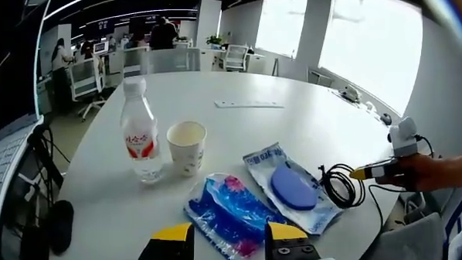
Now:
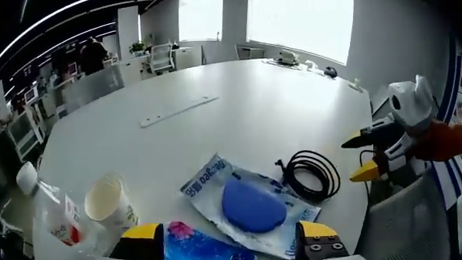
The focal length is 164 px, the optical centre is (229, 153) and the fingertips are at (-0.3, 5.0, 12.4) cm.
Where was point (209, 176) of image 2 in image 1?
[268, 156]
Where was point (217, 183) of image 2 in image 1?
[272, 163]
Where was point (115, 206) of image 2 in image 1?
[196, 142]
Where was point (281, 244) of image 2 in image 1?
[308, 222]
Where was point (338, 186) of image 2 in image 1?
[361, 202]
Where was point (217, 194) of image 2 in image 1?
[269, 171]
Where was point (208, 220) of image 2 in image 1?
[258, 184]
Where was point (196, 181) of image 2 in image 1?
[257, 156]
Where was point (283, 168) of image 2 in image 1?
[323, 172]
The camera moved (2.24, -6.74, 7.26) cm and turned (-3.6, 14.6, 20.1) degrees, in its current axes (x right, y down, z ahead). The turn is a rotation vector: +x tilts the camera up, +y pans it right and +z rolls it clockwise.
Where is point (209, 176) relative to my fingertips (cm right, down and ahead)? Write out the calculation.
Match in image 1: (268, 156)
Lens distortion: small
With the camera's turn undone = (268, 156) rotated by (3.6, -14.6, -20.1) degrees = (223, 140)
Parallax in y = 140 − 176 = -36 px
Pixels from centre = 140 − 153 = -13 px
Depth = (focal length × move down − pixels from centre × move ahead) ÷ parallax = (164 × (-6.74) − (-13) × 7.26) ÷ (-36) = (-1105.36 − (-94.38)) ÷ (-36) = -1010.98 ÷ (-36) = 28.1 cm
Right of the camera = (x − centre x) × depth ÷ focal length = (209 − 229) × 28.1 ÷ 164 = -3.4 cm
Down from the camera = (y − centre y) × depth ÷ focal length = (176 − 153) × 28.1 ÷ 164 = 3.9 cm
Offset = (right, down, depth) − fingertips = (-3.4, 3.9, 28.1) − (-0.3, 5.0, 12.4) = (-3.1, -1.1, 15.7) cm
Between the fingers? no
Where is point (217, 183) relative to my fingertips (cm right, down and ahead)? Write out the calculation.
Match in image 1: (272, 163)
Lens distortion: small
With the camera's turn undone = (272, 163) rotated by (3.6, -14.6, -20.1) degrees = (229, 145)
Parallax in y = 145 − 183 = -38 px
Pixels from centre = 145 − 153 = -8 px
Depth = (focal length × move down − pixels from centre × move ahead) ÷ parallax = (164 × (-6.74) − (-8) × 7.26) ÷ (-38) = (-1105.36 − (-58.08)) ÷ (-38) = -1047.28 ÷ (-38) = 27.6 cm
Right of the camera = (x − centre x) × depth ÷ focal length = (217 − 229) × 27.6 ÷ 164 = -2.0 cm
Down from the camera = (y − centre y) × depth ÷ focal length = (183 − 153) × 27.6 ÷ 164 = 5.0 cm
Offset = (right, down, depth) − fingertips = (-2.0, 5.0, 27.6) − (-0.3, 5.0, 12.4) = (-1.7, 0.0, 15.2) cm
Between the fingers? no
